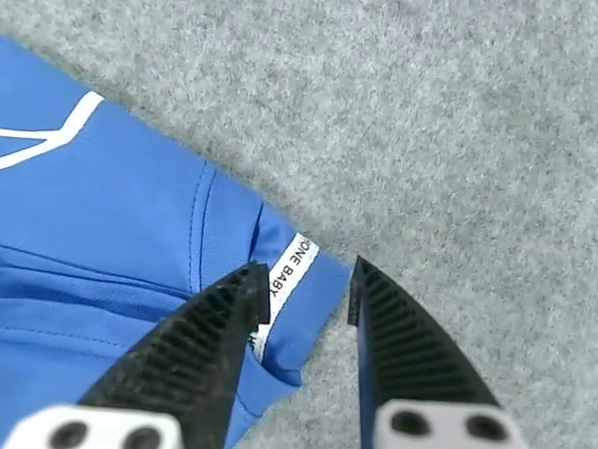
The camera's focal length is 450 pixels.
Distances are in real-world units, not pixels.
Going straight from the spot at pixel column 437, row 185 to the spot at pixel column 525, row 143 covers 4.5 centimeters.
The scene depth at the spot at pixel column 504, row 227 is 20.4 centimeters.
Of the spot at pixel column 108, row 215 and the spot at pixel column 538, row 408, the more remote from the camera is the spot at pixel column 538, row 408.
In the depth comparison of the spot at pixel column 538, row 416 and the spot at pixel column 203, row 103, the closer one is the spot at pixel column 203, row 103.
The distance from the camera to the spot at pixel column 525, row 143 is 20.1 centimeters.
